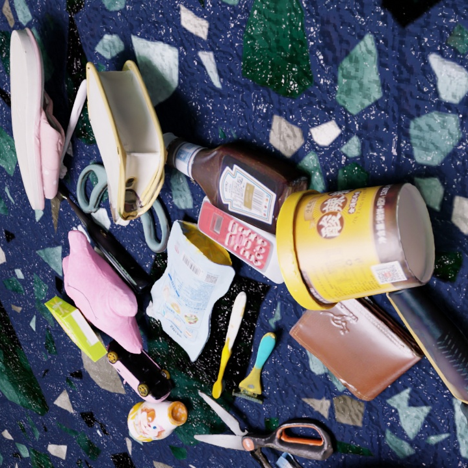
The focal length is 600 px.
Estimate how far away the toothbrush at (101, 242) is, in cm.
87.7
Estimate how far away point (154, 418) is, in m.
0.889
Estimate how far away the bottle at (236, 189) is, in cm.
67.4
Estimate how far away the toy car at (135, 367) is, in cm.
91.5
